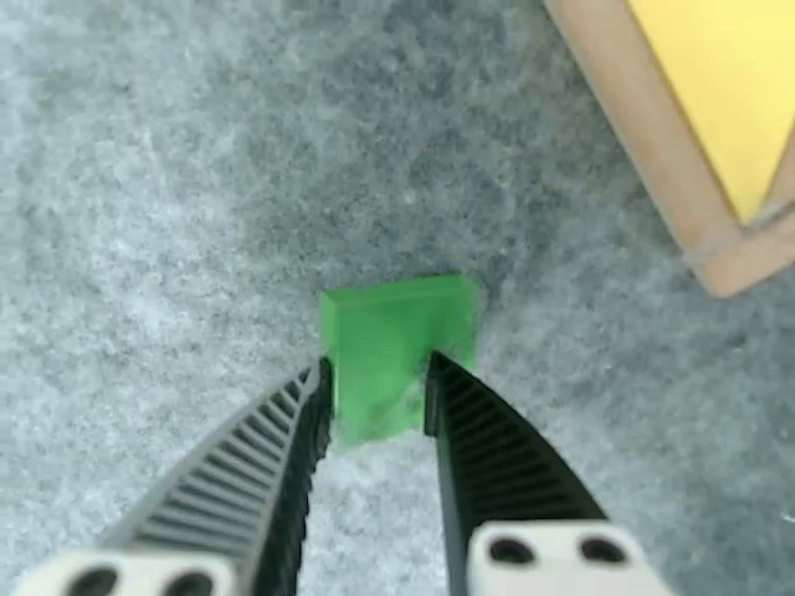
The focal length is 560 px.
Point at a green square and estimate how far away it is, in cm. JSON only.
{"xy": [398, 355], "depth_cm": 12.7}
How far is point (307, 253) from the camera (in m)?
0.130
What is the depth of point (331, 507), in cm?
15.8
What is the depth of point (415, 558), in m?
0.161
